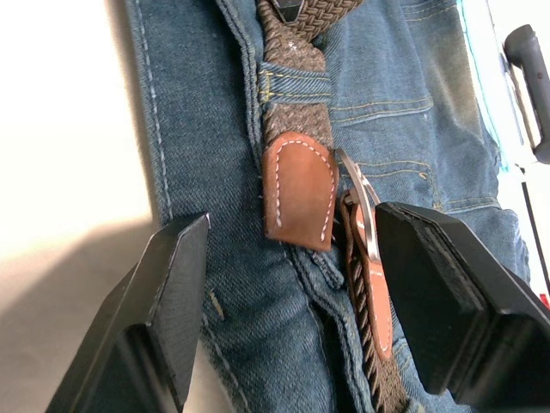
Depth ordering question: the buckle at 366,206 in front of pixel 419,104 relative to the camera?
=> yes
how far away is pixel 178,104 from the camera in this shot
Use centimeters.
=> Looks like 10.2 cm.
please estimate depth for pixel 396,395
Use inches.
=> Depth: 4.6 in.
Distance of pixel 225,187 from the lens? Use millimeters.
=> Approximately 105 mm.
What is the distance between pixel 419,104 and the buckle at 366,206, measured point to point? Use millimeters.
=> They're about 145 mm apart.
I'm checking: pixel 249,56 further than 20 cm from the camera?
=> no
